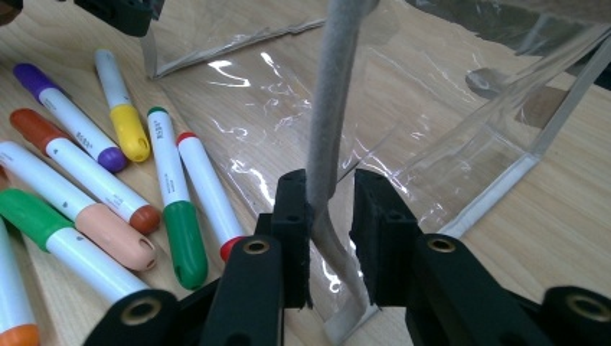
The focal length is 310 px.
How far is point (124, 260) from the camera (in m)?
0.156
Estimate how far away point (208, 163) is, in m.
0.192
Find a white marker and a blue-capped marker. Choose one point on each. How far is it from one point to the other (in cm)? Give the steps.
White marker: at (202, 175), depth ≈ 18.6 cm
Blue-capped marker: at (92, 139), depth ≈ 19.5 cm
Difference across the image ≈ 7.6 cm
Depth difference = 19.5 − 18.6 = 0.9 cm
Total distance = √(difference across the image² + depth difference²) = √(7.6² + 0.9²) = 7.7 cm
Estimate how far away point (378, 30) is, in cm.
33.7
